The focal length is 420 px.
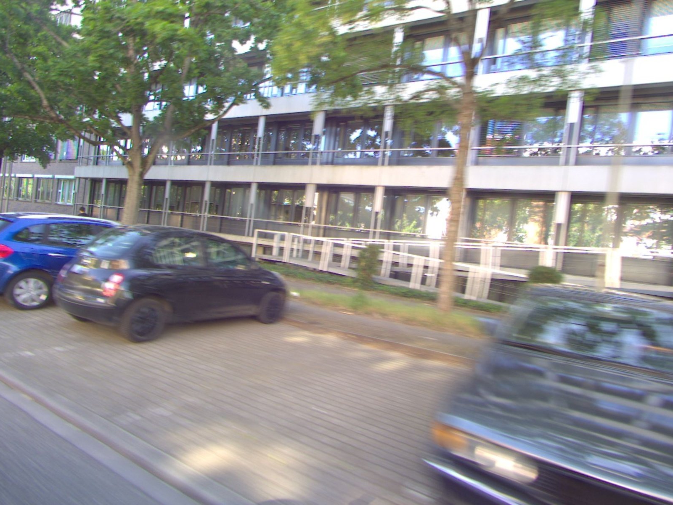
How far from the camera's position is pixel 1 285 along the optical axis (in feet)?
21.0

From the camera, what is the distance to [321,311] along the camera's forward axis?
30.0 feet

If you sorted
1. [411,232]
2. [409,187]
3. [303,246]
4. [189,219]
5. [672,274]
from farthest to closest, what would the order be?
[189,219]
[303,246]
[411,232]
[409,187]
[672,274]

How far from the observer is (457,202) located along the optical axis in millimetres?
8806

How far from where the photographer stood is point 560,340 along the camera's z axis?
401 cm

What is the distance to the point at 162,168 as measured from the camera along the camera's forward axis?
27.4 metres

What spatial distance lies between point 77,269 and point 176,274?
1263mm

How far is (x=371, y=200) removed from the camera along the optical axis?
20531 mm

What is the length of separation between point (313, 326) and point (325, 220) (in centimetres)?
1451

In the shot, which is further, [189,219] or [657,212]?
[189,219]

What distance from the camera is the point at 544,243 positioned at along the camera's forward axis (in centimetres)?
1623

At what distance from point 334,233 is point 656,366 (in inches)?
745

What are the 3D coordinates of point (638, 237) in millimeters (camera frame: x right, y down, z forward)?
(10849, -525, 14608)

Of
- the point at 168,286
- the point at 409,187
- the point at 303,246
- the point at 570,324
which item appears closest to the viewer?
the point at 570,324

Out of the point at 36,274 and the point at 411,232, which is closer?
the point at 36,274

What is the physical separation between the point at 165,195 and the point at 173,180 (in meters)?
2.82

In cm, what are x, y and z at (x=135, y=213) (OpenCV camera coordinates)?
(-724, -133, 1525)

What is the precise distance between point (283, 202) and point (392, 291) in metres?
12.7

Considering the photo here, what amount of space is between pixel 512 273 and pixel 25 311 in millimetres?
12777

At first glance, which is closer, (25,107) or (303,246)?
(25,107)

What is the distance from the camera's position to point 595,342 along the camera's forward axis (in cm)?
450

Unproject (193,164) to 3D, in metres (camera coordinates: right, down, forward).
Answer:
(-9.37, -5.57, 27.74)

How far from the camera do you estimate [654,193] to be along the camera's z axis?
526 inches
